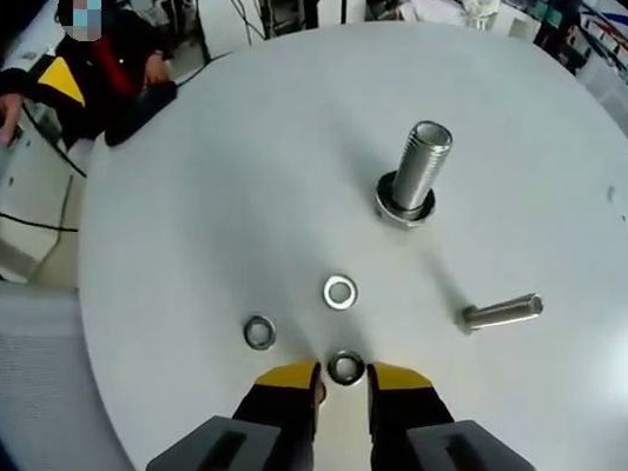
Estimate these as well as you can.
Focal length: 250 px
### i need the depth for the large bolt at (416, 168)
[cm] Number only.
10.3

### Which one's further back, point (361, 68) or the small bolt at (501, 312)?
point (361, 68)

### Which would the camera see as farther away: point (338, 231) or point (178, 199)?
point (178, 199)

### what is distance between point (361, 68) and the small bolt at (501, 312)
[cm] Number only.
26.1

